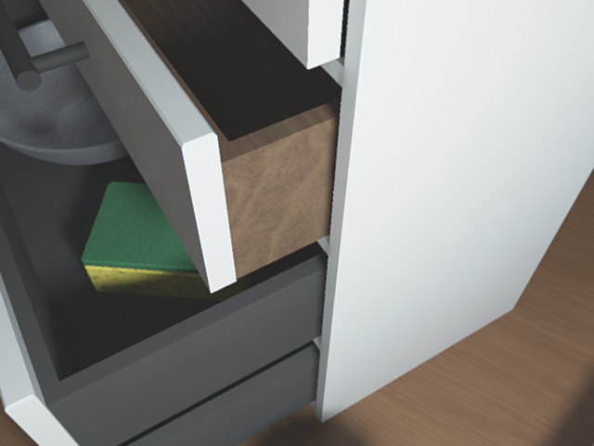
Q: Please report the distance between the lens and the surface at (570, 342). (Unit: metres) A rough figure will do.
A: roughly 0.47 m
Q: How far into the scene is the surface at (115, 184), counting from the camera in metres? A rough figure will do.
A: roughly 0.38 m
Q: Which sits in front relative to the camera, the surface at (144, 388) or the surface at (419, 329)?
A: the surface at (144, 388)
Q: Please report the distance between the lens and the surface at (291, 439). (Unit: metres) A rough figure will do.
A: roughly 0.42 m
